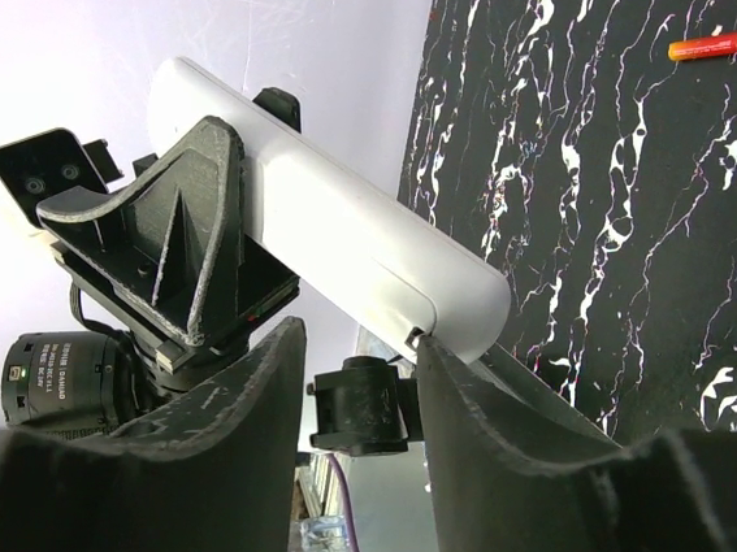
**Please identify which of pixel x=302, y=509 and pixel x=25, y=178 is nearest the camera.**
pixel x=25, y=178

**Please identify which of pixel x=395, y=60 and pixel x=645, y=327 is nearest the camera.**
pixel x=645, y=327

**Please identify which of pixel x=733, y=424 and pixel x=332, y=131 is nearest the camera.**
pixel x=733, y=424

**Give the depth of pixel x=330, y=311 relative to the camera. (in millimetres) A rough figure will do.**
793 millimetres

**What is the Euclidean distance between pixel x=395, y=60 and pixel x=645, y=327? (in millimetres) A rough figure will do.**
493 millimetres

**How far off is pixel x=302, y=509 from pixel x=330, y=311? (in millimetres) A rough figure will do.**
567 millimetres

